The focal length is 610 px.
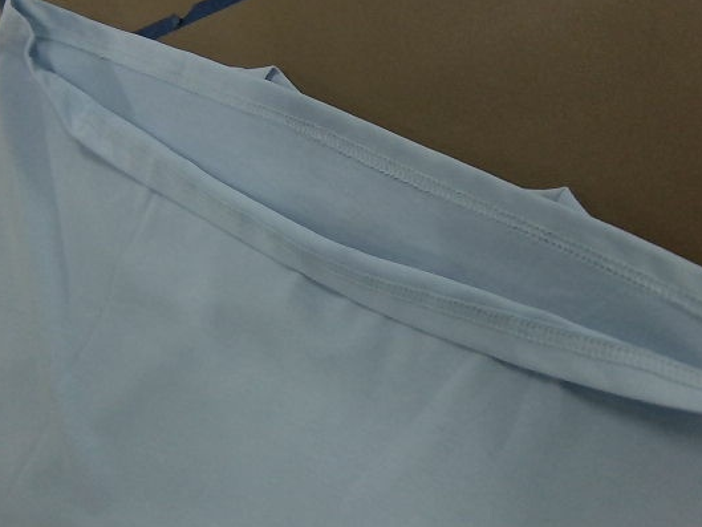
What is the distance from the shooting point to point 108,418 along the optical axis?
338mm

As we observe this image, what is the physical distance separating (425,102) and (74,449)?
266 mm

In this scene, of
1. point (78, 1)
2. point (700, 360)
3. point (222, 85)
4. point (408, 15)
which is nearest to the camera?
point (700, 360)

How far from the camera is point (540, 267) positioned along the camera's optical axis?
263 millimetres

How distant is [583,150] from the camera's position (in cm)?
26.3

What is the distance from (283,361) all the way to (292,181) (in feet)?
0.294

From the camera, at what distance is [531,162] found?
0.886 ft

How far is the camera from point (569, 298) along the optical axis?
0.849 feet

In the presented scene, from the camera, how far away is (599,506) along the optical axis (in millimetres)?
252

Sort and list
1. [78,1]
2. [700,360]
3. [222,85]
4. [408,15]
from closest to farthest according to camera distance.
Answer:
[700,360], [408,15], [222,85], [78,1]

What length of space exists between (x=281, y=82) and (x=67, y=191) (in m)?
0.148

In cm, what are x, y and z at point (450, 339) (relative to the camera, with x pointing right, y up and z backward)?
(4.4, -3.4, -27.6)

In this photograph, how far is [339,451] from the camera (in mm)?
290

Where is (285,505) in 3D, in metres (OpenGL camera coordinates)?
(-0.031, -0.115, -0.298)

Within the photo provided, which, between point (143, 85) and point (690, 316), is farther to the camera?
point (143, 85)

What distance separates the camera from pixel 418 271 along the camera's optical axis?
28.0 cm

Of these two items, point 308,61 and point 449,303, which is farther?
point 308,61

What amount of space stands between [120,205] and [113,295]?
0.051 metres

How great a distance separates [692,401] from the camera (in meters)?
0.241

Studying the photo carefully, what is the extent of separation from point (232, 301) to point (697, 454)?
216 millimetres

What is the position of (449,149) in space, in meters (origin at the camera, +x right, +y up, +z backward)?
(0.046, 0.053, -0.283)

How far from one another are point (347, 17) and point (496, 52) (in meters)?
0.078

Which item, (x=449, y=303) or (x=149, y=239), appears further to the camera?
(x=149, y=239)
